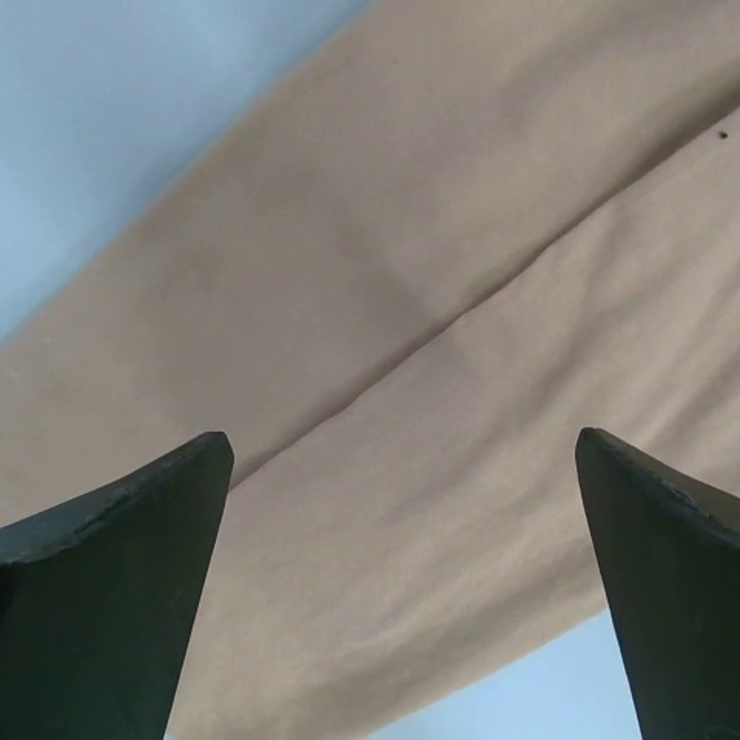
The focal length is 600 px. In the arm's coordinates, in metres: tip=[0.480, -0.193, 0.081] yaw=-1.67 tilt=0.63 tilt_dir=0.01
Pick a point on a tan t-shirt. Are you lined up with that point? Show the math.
Tan t-shirt: at (449, 232)
Going straight down, the gripper lands at: (416, 381)
Gap right in the picture: about 0.011 m
Gap up in the picture: about 0.050 m
Picture right, in the arm's axes = (cos(yaw), sin(yaw)) = (cos(-1.67), sin(-1.67)) = (-0.099, -0.995)
Picture up, in the arm's axes = (-sin(yaw), cos(yaw)) = (0.995, -0.099)
Move = gap right * picture right + gap up * picture up = 0.011 * (-0.099, -0.995) + 0.050 * (0.995, -0.099) = (0.049, -0.016) m
New position = tip + move = (0.480, -0.193) + (0.049, -0.016) = (0.529, -0.209) m
Distance to move = sqrt(0.049^2 + (-0.016)^2) = 0.052 m
Lined up (within 0.02 m)? 0.052 >= 0.02, so no
